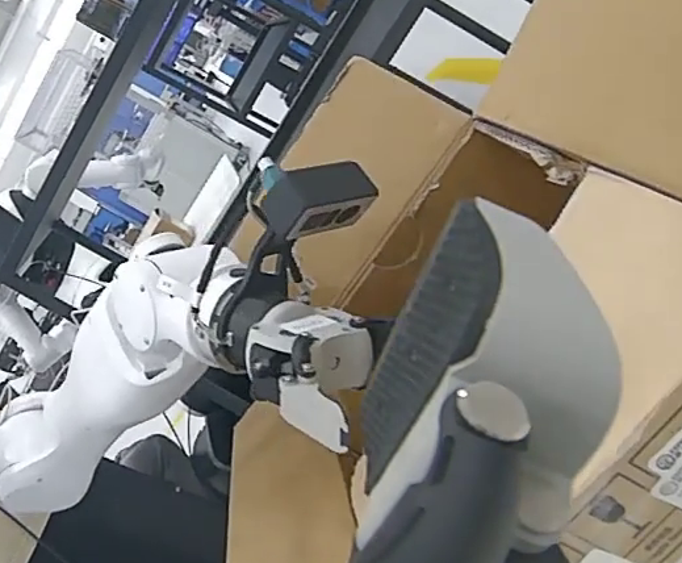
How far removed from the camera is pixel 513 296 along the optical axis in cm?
9.2

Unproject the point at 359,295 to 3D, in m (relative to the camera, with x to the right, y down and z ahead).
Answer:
(0.013, 0.016, 0.585)

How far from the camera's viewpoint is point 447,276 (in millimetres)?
101

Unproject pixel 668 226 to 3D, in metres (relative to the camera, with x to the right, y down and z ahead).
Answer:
(0.134, -0.023, 0.311)

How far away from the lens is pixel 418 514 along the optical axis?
0.078 m

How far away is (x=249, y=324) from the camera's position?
417 millimetres

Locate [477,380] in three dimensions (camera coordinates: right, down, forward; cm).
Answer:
(1.6, 1.2, 8.8)

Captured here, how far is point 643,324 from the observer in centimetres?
30.1

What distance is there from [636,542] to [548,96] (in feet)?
0.818

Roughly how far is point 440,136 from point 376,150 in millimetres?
53

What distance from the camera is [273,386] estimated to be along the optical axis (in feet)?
1.323

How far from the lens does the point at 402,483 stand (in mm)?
84

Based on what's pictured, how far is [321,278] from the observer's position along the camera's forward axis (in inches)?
23.30

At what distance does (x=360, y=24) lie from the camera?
107.4cm
